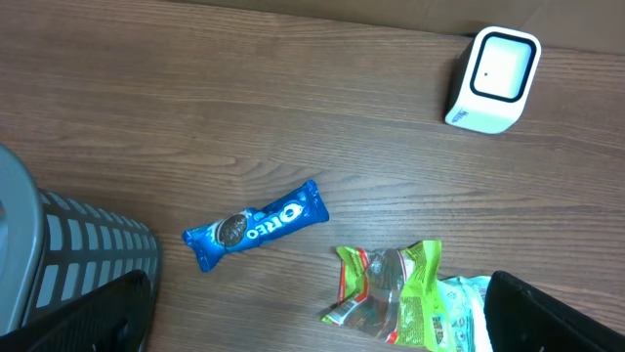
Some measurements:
(1) Please verify whether the lens is less than 80 centimetres from the spot at pixel (534, 198).
Solution: Yes
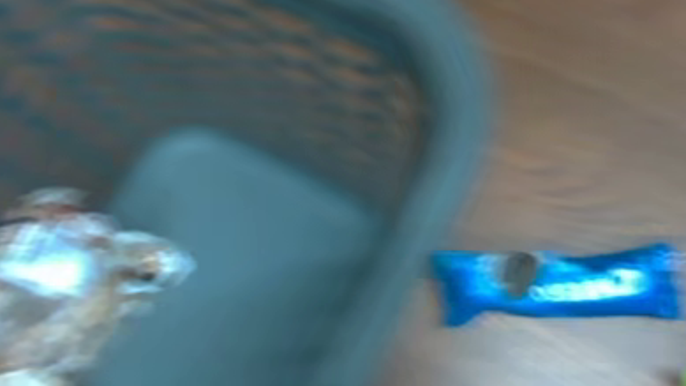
(2) Please verify whether the lens is less than 90 centimetres from the spot at pixel (119, 113).
Solution: Yes
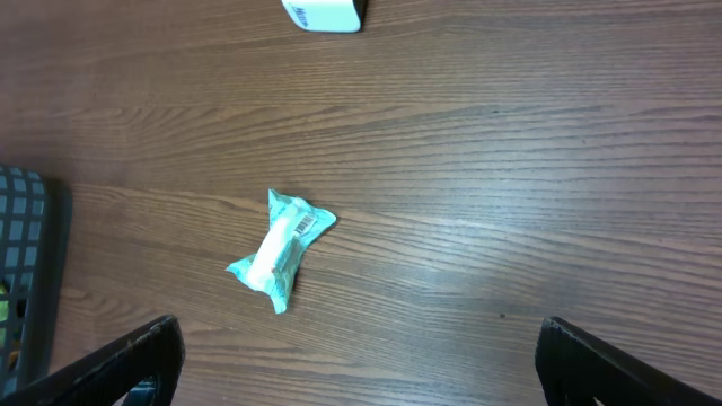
(3) Please verify whether the lens is less than 22 centimetres from the spot at pixel (91, 268).
Solution: No
